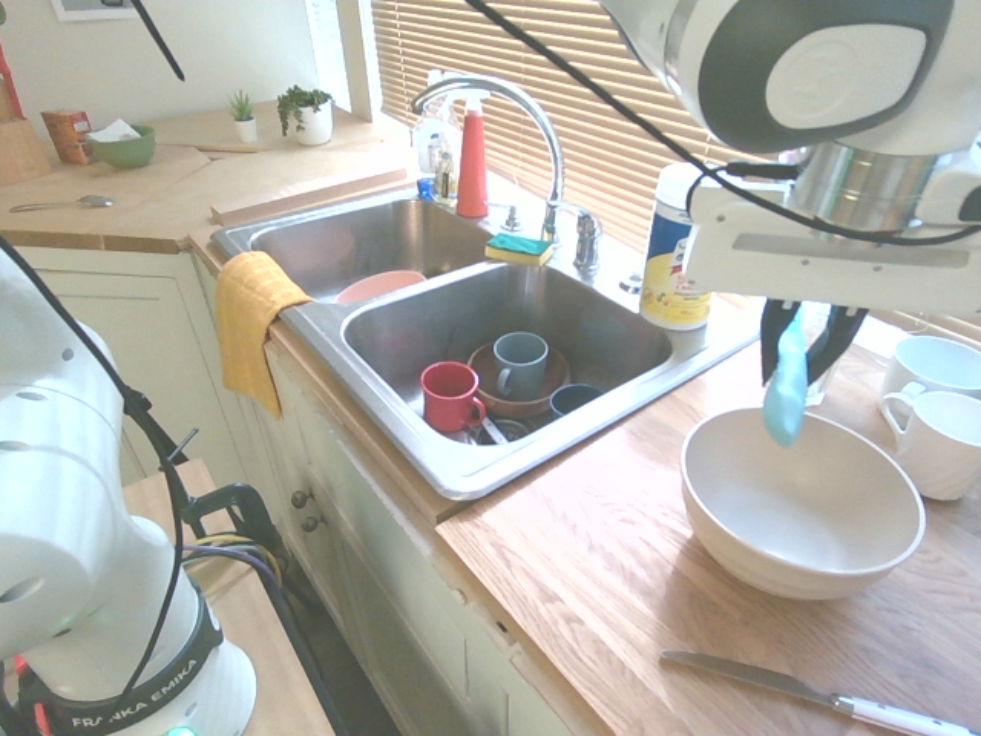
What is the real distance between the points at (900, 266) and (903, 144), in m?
0.10
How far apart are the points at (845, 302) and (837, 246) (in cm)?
4.6
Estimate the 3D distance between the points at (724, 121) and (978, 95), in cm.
13.1
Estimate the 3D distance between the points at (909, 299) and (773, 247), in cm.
9.6
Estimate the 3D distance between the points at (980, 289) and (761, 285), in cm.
12.8
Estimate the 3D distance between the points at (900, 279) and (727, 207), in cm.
12.3
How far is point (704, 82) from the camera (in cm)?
28.8
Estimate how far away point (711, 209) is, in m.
0.40
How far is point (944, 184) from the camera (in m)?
0.33
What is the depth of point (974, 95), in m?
0.30
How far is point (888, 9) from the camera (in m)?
0.26
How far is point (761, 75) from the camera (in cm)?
27.2
